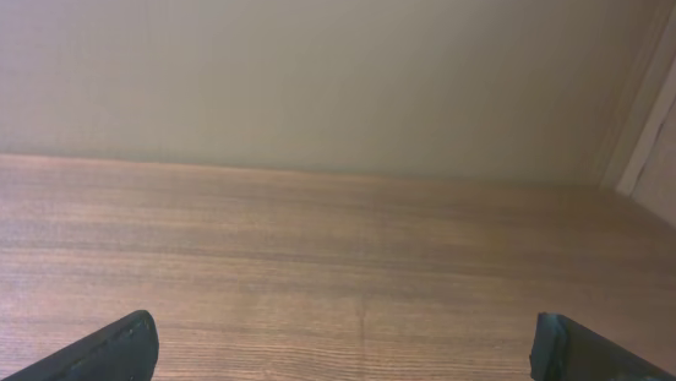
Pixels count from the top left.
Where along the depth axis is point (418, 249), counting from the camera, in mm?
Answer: 458 millimetres.
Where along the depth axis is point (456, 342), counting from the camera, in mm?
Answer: 336 millimetres.
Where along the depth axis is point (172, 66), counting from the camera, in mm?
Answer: 571 millimetres.
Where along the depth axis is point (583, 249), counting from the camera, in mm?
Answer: 486 millimetres.
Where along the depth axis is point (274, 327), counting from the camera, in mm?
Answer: 338 millimetres.
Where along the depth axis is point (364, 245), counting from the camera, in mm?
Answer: 458 millimetres.
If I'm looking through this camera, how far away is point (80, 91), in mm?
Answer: 582 millimetres.
